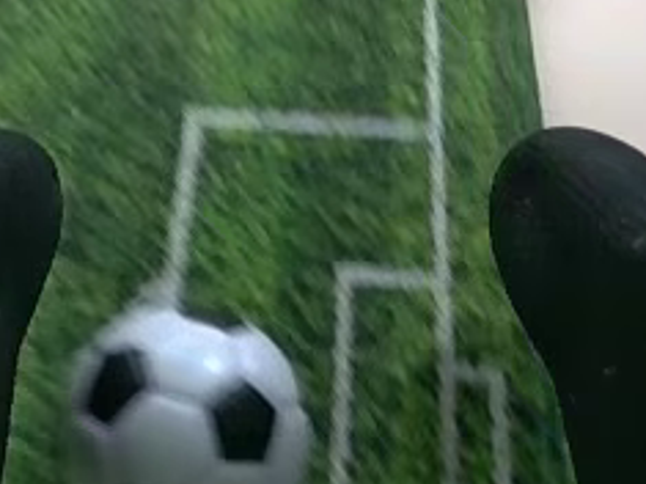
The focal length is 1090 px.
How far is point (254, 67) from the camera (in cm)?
14.5
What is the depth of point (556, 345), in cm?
10.4
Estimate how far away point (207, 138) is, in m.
0.138
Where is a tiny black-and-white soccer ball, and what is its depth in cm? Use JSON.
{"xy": [188, 424], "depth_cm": 9.7}
